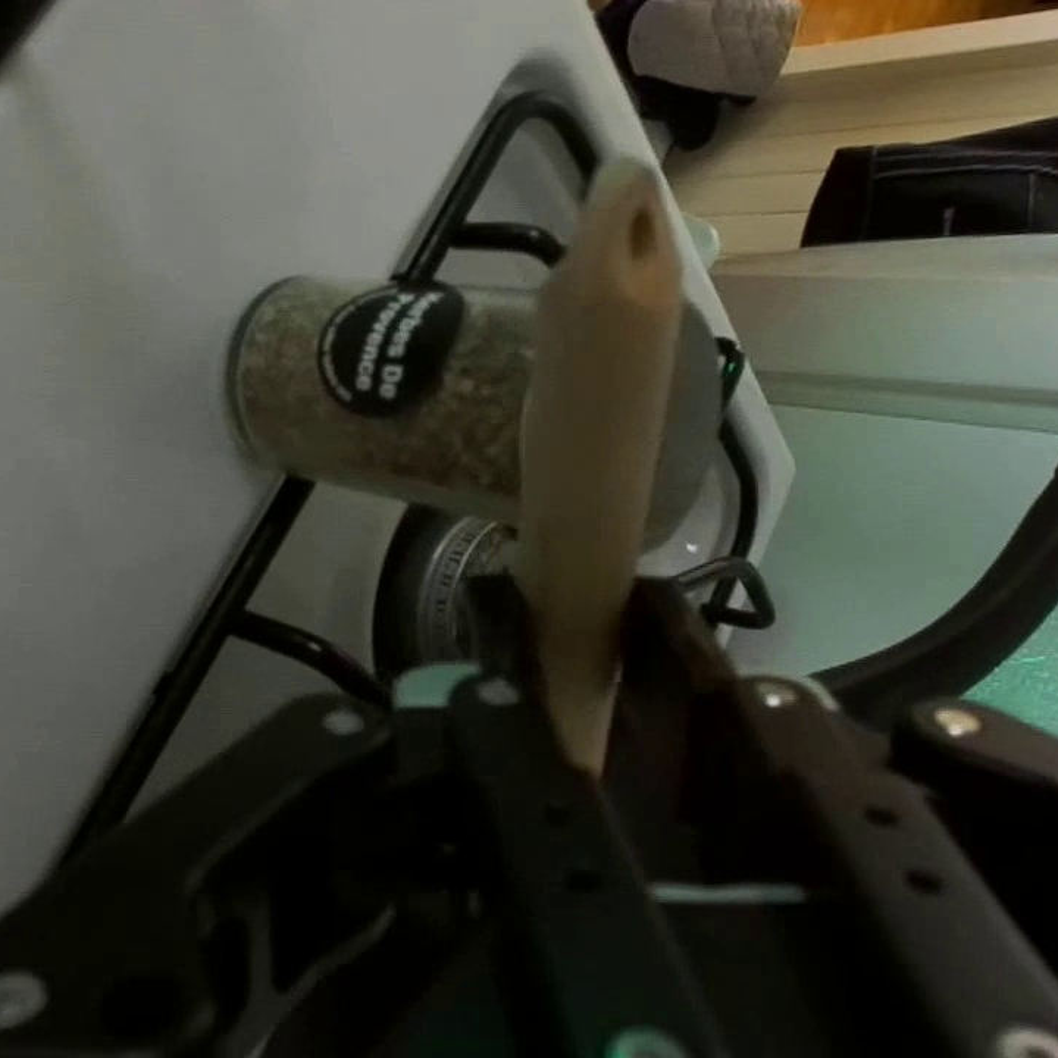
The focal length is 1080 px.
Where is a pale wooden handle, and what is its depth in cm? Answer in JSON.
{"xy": [613, 288], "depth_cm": 12.1}
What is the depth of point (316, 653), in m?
0.23
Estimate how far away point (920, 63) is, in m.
1.57
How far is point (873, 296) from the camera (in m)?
0.57
